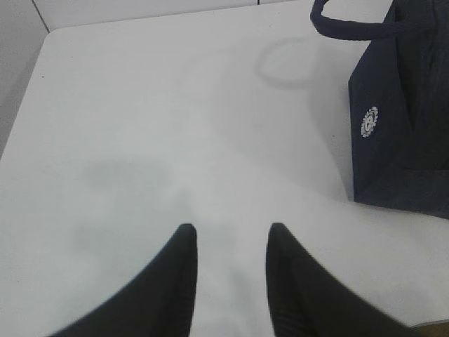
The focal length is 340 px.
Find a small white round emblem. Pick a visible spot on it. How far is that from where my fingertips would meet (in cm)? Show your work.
Where the fingertips would meet: pixel (232, 258), depth ≈ 12.0 cm
Small white round emblem: pixel (370, 119), depth ≈ 36.9 cm
Forward = object depth - fingertip depth = 36.9 - 12.0 = 24.9 cm
Right of the fingertips ≈ 15.2 cm
Down from the fingertips ≈ -7.5 cm
Total distance = √(forward² + right² + down²) = √(24.9² + 15.2² + (-7.5)²) = 30.1 cm
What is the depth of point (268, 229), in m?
0.38
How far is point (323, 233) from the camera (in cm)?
37.5
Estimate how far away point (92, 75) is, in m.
0.56
